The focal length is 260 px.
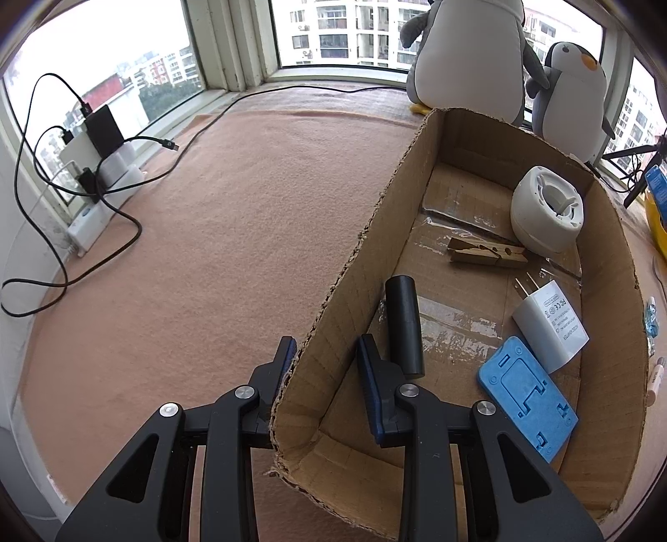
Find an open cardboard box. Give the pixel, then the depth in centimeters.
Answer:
(375,234), 10.6 centimeters

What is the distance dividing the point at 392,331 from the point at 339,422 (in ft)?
0.171

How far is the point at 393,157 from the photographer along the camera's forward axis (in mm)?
225

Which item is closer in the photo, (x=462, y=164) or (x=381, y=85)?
(x=462, y=164)

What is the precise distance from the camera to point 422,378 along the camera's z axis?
11.7 centimetres

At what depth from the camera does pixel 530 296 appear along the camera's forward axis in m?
0.115

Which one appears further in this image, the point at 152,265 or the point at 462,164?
the point at 462,164

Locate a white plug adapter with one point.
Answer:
(550, 325)

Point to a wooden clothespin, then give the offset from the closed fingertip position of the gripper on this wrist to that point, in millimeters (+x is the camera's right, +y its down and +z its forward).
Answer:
(486, 254), offset (101, -49, 11)

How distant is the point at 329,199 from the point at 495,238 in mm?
133

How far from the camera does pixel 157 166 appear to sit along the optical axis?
0.876 feet

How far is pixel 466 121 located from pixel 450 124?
15 millimetres

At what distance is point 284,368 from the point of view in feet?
0.296

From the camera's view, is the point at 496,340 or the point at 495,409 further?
the point at 496,340

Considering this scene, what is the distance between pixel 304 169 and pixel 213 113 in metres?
0.285

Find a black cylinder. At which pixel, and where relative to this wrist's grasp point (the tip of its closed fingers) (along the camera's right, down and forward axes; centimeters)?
(403, 325), offset (3.6, -1.2, -1.3)

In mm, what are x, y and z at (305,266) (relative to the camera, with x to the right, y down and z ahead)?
(-14, -7, 164)

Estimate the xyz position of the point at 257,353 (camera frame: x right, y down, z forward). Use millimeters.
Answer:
(-40, 42, 135)

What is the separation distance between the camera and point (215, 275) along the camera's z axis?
0.541 feet

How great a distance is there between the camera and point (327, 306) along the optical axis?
8.1 centimetres

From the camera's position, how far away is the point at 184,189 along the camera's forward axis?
0.738ft
